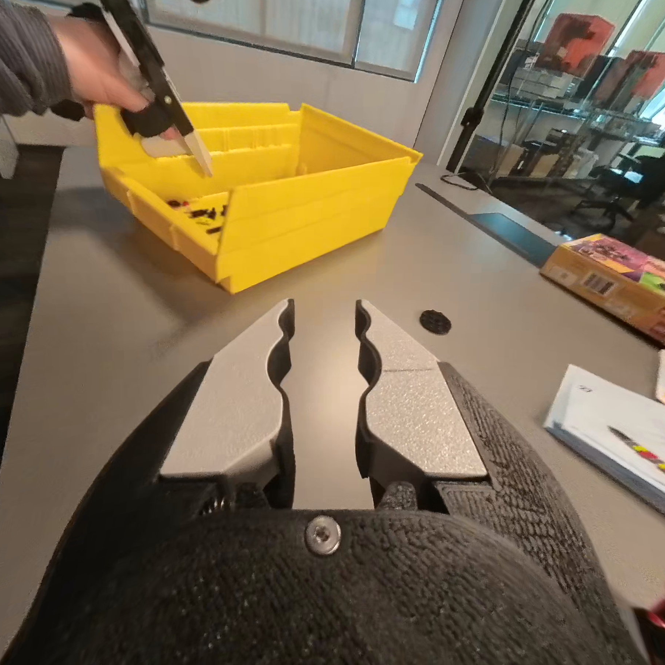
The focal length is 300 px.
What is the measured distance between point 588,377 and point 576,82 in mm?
4174

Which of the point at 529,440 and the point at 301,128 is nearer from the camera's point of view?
the point at 529,440

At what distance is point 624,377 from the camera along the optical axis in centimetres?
30.3

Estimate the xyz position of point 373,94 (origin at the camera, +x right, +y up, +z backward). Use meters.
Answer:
(0.370, 2.174, -2.693)

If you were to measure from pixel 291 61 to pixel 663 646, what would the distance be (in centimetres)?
309.7

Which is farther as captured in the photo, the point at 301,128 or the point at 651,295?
the point at 301,128

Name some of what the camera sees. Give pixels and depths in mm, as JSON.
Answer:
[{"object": "grey table", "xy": [125, 320], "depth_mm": 232}, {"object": "white instruction booklet", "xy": [622, 435], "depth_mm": 238}, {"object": "colourful lego box", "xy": [615, 278], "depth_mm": 366}, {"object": "black stand pole", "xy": [481, 102], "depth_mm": 672}, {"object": "bin", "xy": [309, 213], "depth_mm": 274}]

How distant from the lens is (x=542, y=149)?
3507 mm

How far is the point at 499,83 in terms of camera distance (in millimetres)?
2821

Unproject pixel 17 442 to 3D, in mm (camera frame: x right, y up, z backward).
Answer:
(-174, -60, -160)

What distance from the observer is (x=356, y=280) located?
333 mm

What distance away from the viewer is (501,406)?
0.808 feet

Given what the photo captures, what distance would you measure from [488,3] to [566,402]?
3.535 meters

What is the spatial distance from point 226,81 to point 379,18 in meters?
1.371

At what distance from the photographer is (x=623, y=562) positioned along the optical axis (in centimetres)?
18.1

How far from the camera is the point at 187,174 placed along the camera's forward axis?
1.179ft

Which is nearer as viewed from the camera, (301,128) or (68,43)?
(68,43)

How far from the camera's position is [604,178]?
3282 mm
